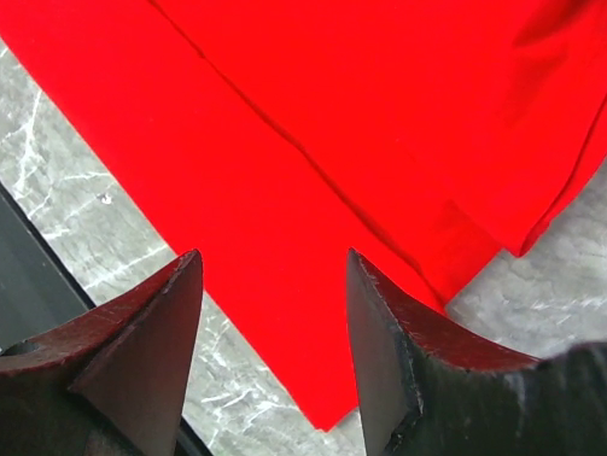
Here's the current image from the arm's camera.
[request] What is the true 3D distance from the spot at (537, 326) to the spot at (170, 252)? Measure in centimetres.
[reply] 20.3 centimetres
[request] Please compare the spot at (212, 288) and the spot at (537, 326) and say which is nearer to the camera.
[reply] the spot at (537, 326)
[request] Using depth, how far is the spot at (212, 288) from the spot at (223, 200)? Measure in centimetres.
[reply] 5.4 centimetres
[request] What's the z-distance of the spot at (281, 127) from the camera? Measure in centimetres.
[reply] 24.0 centimetres
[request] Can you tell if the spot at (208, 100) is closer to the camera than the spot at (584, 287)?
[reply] no
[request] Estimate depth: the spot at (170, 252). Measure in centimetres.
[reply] 29.3 centimetres
